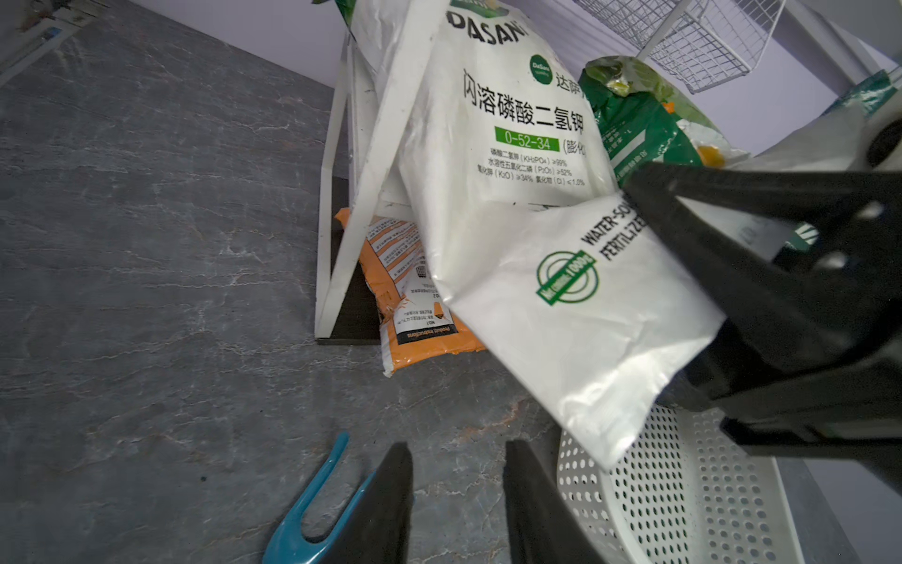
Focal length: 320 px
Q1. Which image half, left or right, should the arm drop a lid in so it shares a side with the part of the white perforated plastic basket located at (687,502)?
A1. right

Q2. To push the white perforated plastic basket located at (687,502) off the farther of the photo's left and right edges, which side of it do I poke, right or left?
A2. right

